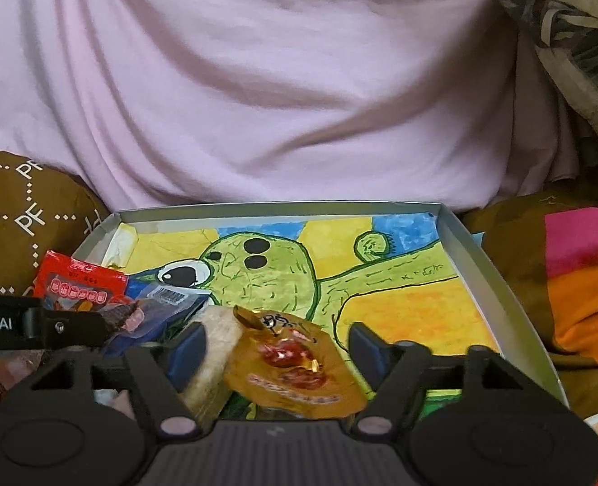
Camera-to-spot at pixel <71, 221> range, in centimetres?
27.6 cm

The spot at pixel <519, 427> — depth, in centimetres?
4.5 cm

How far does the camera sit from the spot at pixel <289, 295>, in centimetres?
26.1 cm

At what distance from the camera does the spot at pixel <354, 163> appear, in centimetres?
35.1 cm

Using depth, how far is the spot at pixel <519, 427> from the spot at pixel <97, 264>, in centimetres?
33.5 cm

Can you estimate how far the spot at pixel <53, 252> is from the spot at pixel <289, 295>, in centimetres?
20.9 cm

